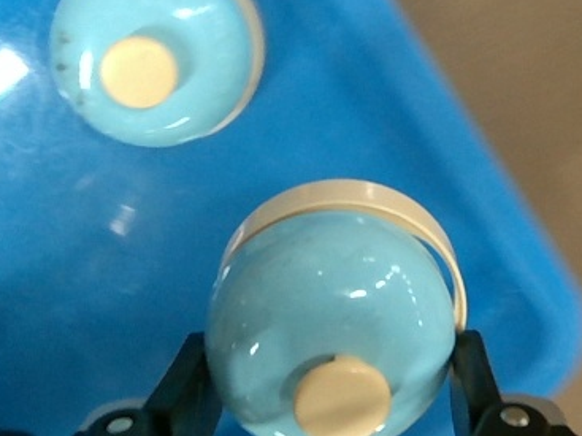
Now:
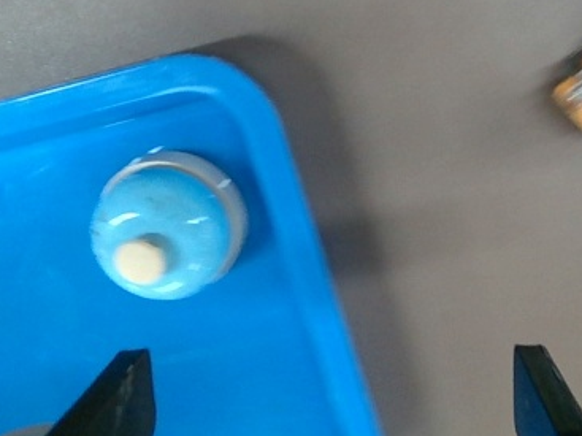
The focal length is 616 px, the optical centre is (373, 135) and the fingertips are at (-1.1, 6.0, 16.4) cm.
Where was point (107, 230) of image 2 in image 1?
[76, 52]
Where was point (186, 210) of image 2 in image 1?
out of view
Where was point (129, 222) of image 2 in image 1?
[105, 24]
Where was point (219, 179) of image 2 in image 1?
out of view
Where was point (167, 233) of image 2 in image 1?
[165, 21]
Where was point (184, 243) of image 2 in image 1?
[194, 31]
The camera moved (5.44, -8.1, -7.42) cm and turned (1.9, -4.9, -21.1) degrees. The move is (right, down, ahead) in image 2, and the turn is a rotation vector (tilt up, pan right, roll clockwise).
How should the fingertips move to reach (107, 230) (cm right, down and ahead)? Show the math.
Match in image 1: (76, 52)
Lens distortion: small
Corrected for the turn = (76, 52) rotated by (-1.9, 4.9, 21.1) degrees = (182, -13)
Disparity in y = -13 - 230 = -243 px
Pixels from centre = -13 - 135 = -148 px
Depth = (focal length * move down - pixels from centre * move ahead) / disparity = (616 * (-8.1) - (-148) * (-7.42)) / (-243) = (-4989.6 - 1098.16) / (-243) = -6087.76 / (-243) = 25.1 cm
Right of the camera = (x - centre x) * depth / focal length = (107 - 373) * 25.1 / 616 = -10.8 cm
Down from the camera = (y - centre y) * depth / focal length = (230 - 135) * 25.1 / 616 = 3.9 cm
Offset = (right, down, depth) - fingertips = (-10.8, 3.9, 25.1) - (-1.1, 6.0, 16.4) = (-9.7, -2.1, 8.7) cm
Is that point where the fingertips would close? no
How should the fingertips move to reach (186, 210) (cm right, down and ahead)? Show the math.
Match in image 1: out of view, so can't triangulate
Depth by eye ≈ 25.1 cm
Right of the camera = (x - centre x) * depth / focal length = (186 - 373) * 25.1 / 616 = -7.6 cm
Down from the camera = (y - centre y) * depth / focal length = (210 - 135) * 25.1 / 616 = 3.1 cm
Offset = (right, down, depth) - fingertips = (-7.6, 3.1, 25.1) - (-1.1, 6.0, 16.4) = (-6.5, -2.9, 8.7) cm
Is that point where the fingertips would close? no
